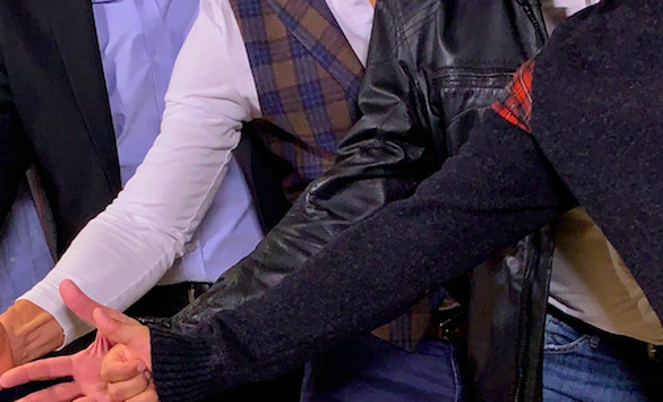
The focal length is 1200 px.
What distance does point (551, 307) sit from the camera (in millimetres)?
1733

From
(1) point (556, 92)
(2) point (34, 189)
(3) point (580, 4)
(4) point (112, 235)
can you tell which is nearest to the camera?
(1) point (556, 92)

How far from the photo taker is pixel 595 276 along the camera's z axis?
169cm

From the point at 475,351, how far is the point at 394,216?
1.09ft

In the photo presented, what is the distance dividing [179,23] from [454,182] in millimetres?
1013

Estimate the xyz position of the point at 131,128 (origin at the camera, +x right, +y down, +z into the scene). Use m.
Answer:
(-0.39, -0.14, 2.38)

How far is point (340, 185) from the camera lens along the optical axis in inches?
69.0

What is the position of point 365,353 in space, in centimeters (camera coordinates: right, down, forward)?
(5, 23, 184)

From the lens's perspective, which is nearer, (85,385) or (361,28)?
(85,385)

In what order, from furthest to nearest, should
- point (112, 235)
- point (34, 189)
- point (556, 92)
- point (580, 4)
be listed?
point (34, 189)
point (112, 235)
point (580, 4)
point (556, 92)

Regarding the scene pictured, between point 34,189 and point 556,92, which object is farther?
point 34,189

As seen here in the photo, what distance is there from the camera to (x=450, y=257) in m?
1.50

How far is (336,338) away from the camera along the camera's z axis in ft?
5.08

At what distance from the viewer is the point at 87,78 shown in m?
2.32

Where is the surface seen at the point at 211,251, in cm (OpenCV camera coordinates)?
(-22, 9, 224)

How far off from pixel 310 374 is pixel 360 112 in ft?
1.37

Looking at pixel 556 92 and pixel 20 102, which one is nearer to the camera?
pixel 556 92

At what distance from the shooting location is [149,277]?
2.07 metres

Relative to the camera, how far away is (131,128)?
238cm

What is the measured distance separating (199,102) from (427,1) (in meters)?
0.48

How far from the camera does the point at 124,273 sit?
6.65ft

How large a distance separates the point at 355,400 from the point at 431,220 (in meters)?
0.45

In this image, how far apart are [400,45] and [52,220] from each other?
1065mm
